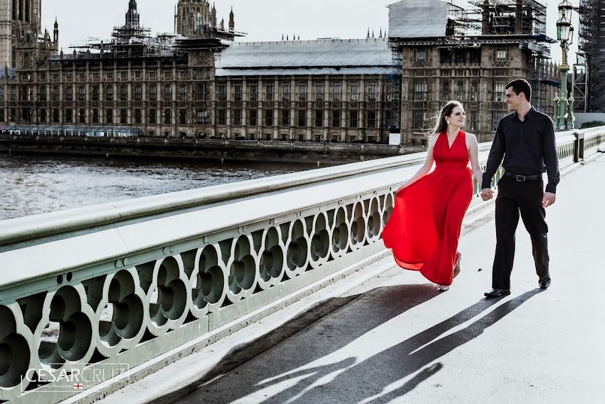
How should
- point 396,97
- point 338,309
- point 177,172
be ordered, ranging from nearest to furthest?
point 338,309 < point 177,172 < point 396,97

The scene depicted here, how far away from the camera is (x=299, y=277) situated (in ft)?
17.9

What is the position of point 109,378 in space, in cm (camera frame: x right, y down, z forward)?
(-84, 76, 359)

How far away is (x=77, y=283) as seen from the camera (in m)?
3.34

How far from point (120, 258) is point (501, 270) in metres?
3.01

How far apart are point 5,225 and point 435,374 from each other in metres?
2.10

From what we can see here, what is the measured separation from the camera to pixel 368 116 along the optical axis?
3039 inches

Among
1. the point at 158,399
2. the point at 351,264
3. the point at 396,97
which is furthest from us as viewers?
the point at 396,97

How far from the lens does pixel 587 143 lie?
83.4 feet

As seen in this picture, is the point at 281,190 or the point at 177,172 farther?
the point at 177,172

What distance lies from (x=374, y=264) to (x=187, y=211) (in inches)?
111

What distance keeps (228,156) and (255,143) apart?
9.44ft

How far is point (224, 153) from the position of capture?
76125 mm

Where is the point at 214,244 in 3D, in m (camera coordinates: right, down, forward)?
(-0.46, 0.23, 4.37)

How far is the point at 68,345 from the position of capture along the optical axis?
11.3 ft

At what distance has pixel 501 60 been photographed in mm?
69250

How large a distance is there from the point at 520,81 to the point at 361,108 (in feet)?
237

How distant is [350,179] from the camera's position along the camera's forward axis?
6.50 m

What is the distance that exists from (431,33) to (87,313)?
71520mm

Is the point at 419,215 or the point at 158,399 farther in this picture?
the point at 419,215

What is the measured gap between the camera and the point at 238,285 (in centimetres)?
475

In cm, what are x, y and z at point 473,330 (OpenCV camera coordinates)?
(99, 74, 476)
